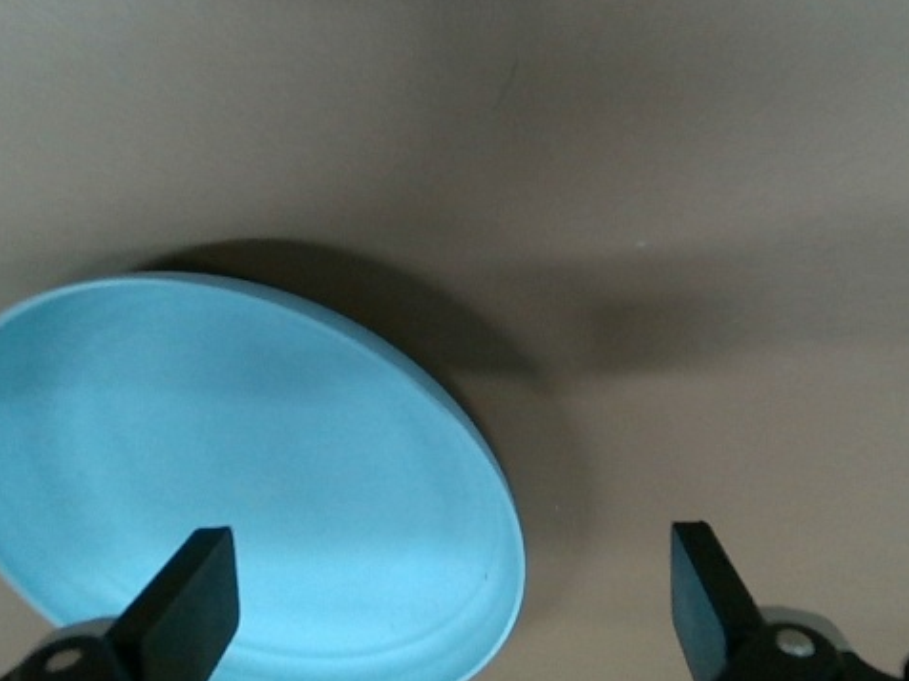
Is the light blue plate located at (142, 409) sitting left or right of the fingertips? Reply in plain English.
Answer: In the photo, the light blue plate located at (142, 409) is found to the left of the gripper.
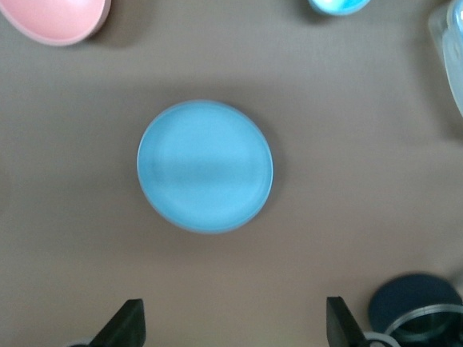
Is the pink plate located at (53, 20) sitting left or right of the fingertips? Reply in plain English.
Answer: In the photo, the pink plate located at (53, 20) is found to the left of the gripper.
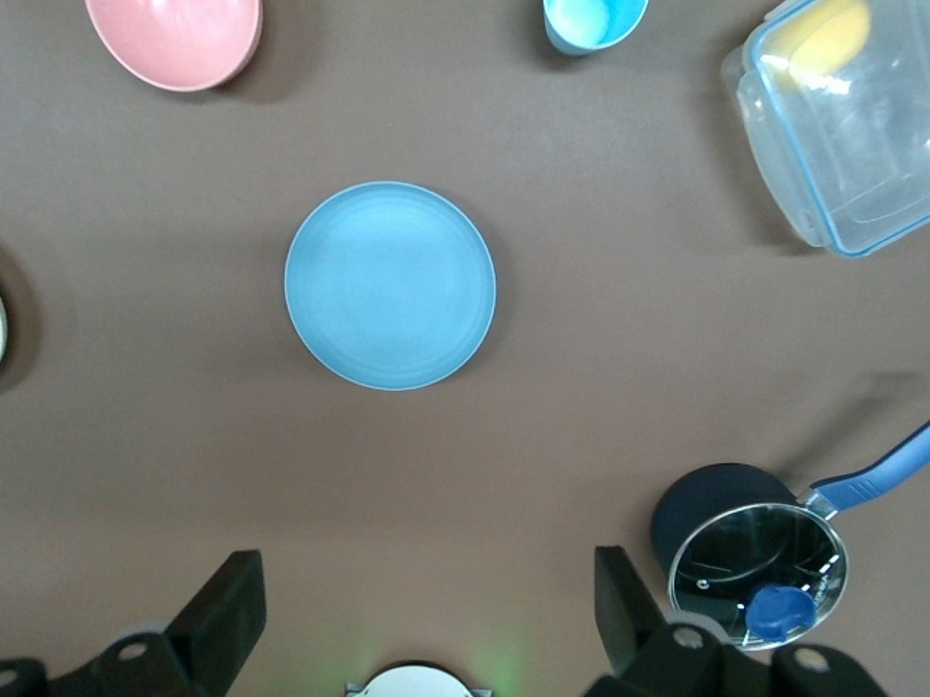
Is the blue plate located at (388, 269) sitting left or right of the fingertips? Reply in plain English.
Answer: In the photo, the blue plate located at (388, 269) is found to the left of the gripper.
